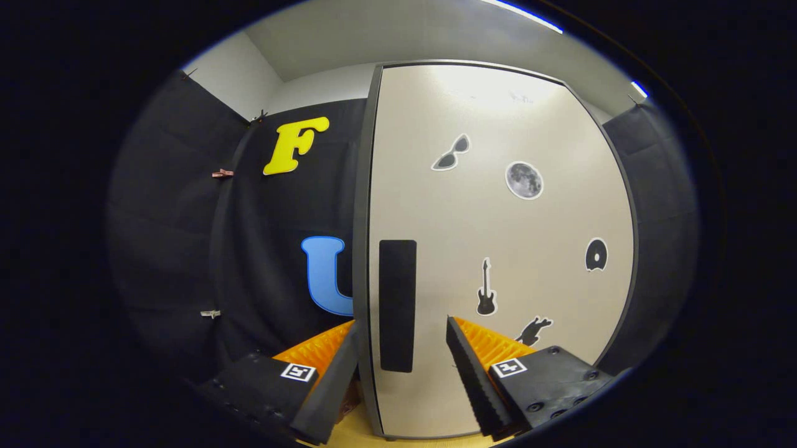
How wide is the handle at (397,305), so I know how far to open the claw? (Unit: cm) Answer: About 3.3 cm across.
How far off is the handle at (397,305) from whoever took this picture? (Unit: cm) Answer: Estimated at 16.9 cm.
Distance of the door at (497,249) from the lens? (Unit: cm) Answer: About 17.0 cm.
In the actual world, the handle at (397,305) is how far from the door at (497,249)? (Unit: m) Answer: Best guess: 0.109 m.
